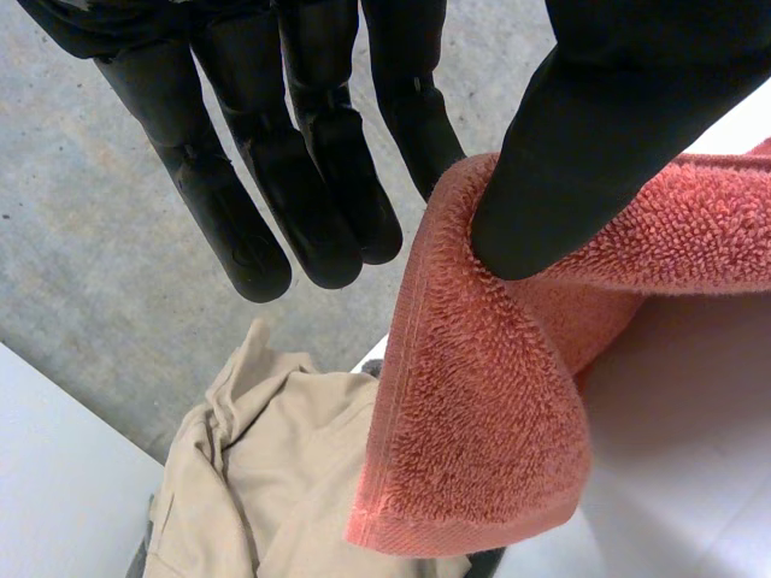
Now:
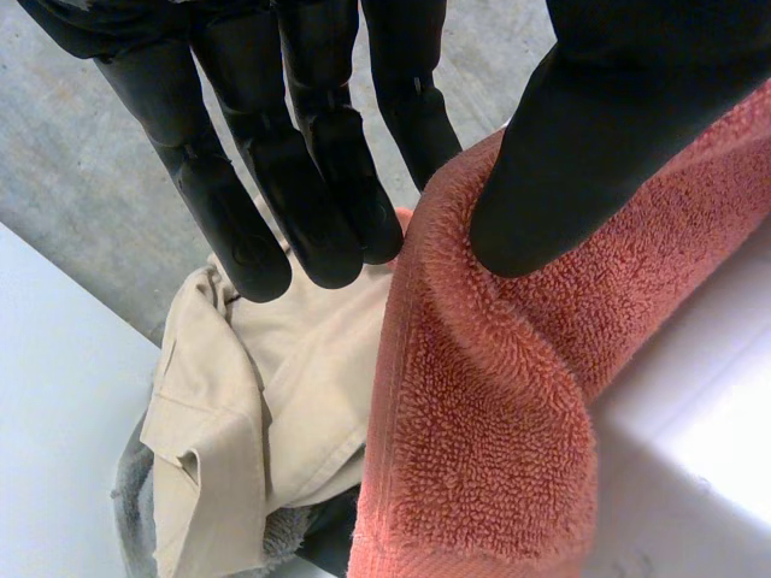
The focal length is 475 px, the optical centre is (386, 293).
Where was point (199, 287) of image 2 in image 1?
[197, 444]
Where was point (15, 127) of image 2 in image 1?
[26, 257]
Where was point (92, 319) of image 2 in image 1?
[92, 440]
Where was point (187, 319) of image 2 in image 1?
[185, 479]
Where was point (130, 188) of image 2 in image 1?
[133, 307]
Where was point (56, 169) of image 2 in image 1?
[62, 293]
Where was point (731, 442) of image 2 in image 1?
out of view
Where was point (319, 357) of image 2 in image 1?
[310, 537]
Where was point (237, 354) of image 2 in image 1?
[233, 524]
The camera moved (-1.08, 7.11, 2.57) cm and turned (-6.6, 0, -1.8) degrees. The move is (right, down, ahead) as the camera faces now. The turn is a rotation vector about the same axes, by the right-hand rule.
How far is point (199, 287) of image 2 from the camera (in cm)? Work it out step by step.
Match in image 1: (197, 444)
Lens distortion: small
Without the rotation = (197, 444) rotated by (6.6, 0, 1.8) degrees = (199, 380)
Disparity in y = 380 − 287 = 93 px
Pixels from centre = 380 − 293 = 87 px
Depth = (focal length × move down − pixels from centre × move ahead) / disparity = (475 × 7.11 − 87 × 2.57) / 93 = (3377.25 − 223.59) / 93 = 3153.66 / 93 = 33.9 cm
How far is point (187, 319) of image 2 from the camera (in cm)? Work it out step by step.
Match in image 1: (185, 479)
Lens distortion: small
Without the rotation = (185, 479) rotated by (6.6, 0, 1.8) degrees = (188, 412)
Disparity in y = 412 − 319 = 93 px
Pixels from centre = 412 − 293 = 119 px
Depth = (focal length × move down − pixels from centre × move ahead) / disparity = (475 × 7.11 − 119 × 2.57) / 93 = (3377.25 − 305.83) / 93 = 3071.42 / 93 = 33.0 cm
